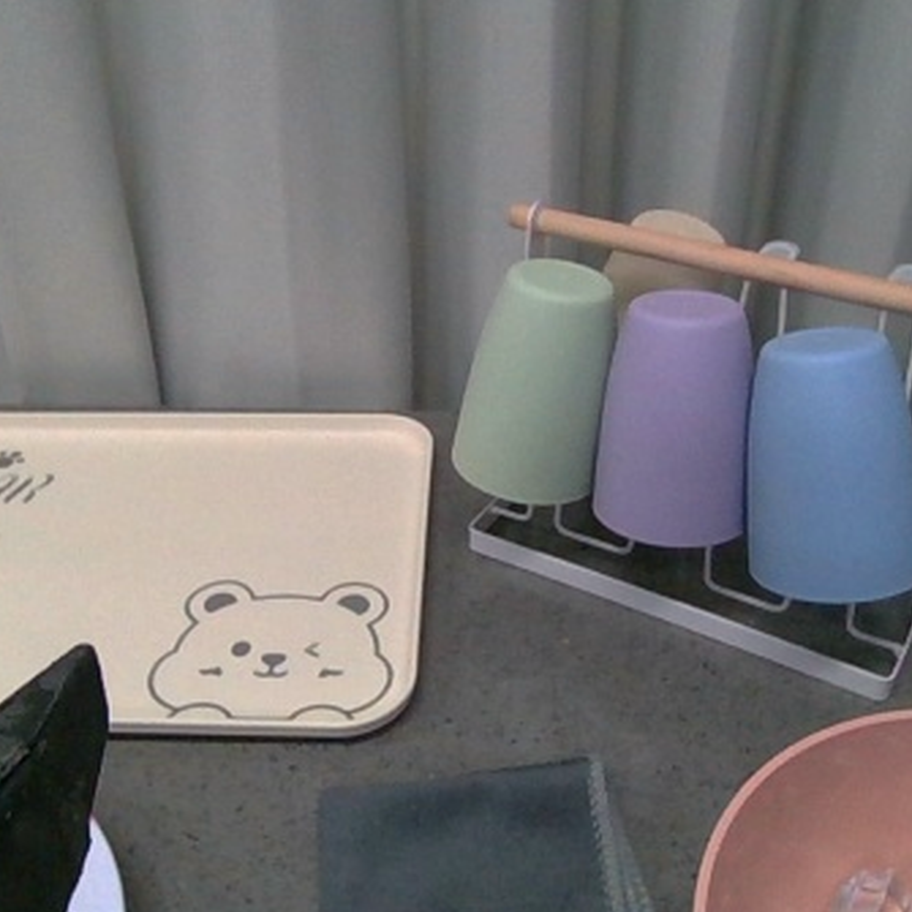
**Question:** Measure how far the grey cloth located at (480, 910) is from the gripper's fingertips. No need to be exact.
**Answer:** About 34 centimeters

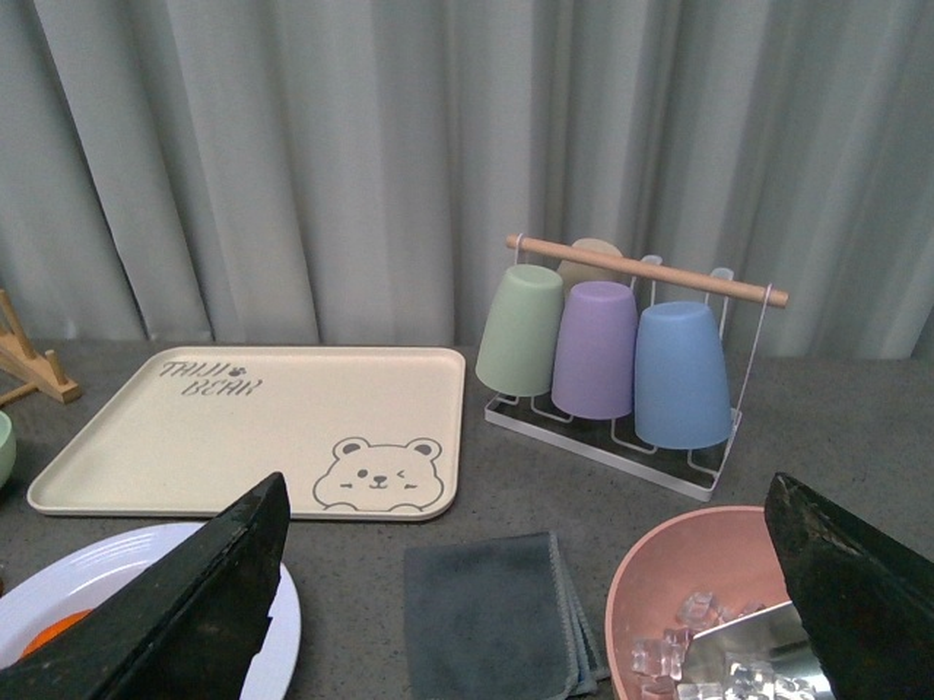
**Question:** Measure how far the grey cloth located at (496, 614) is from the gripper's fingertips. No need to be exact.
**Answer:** About 34 centimeters

